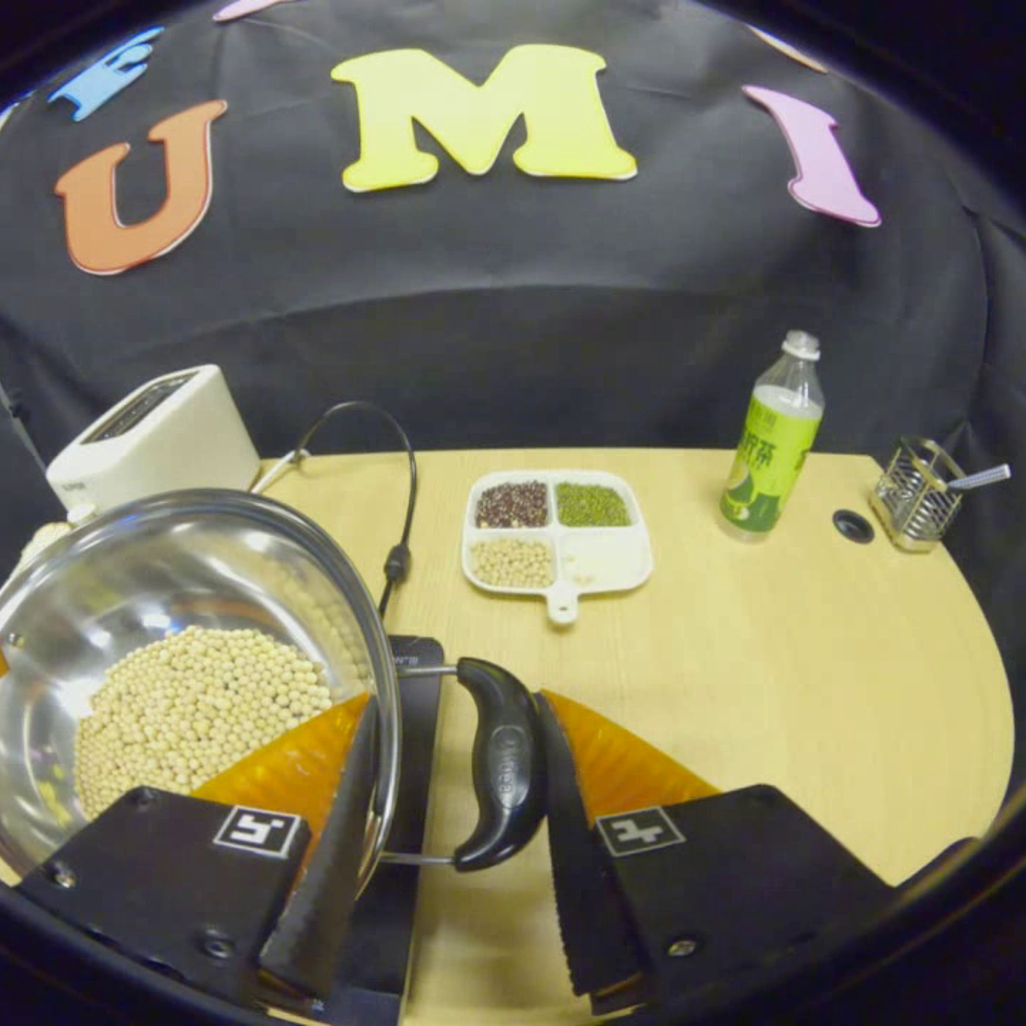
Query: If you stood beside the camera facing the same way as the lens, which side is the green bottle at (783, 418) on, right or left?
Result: right
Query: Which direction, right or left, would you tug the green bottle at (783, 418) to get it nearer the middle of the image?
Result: left
